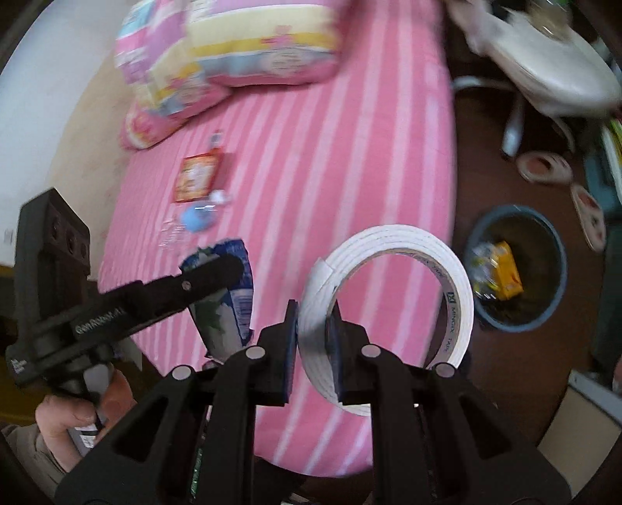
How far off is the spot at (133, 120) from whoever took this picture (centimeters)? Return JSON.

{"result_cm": 68.2}

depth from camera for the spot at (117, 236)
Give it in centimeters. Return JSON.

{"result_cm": 83.6}

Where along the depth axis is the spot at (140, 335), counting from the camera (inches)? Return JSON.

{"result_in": 23.6}

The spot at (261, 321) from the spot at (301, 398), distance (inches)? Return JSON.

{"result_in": 5.9}

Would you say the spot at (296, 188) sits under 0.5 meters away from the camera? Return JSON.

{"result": true}

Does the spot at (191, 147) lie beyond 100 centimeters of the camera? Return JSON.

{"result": false}

